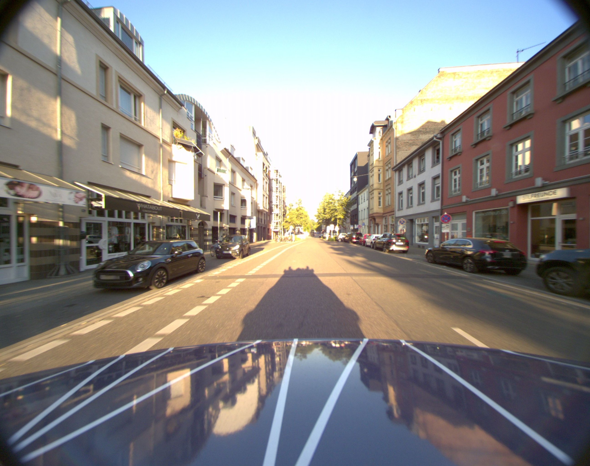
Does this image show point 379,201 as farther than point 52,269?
Yes

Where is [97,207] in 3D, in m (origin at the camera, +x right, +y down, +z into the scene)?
(-8.09, -1.13, 8.44)

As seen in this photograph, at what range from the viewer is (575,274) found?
514cm

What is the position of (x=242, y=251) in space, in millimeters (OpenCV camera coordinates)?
(-3487, 1031, 13599)

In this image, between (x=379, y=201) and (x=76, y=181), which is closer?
(x=76, y=181)

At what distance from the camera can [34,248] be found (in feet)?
22.7

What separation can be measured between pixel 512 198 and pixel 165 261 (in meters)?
16.5

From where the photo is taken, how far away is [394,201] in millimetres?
26566

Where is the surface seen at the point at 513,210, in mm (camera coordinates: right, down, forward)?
(11495, -1307, 10977)

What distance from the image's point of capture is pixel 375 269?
944 cm

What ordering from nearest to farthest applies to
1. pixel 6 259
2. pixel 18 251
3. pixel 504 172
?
1. pixel 6 259
2. pixel 18 251
3. pixel 504 172

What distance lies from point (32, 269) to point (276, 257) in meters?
10.9

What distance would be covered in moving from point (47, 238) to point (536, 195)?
20.2 meters

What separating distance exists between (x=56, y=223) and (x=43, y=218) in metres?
0.38

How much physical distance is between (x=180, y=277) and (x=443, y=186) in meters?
19.4

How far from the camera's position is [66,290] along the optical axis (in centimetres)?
638

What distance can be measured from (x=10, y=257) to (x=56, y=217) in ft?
5.58

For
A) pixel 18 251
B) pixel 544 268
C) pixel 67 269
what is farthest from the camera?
pixel 67 269

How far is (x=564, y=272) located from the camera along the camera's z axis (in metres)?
5.59

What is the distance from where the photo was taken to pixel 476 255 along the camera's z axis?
8.28 metres

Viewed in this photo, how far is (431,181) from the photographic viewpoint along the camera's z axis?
60.8 feet

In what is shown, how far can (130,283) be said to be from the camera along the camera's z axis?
18.2 ft

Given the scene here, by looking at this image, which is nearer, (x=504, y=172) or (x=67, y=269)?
(x=67, y=269)
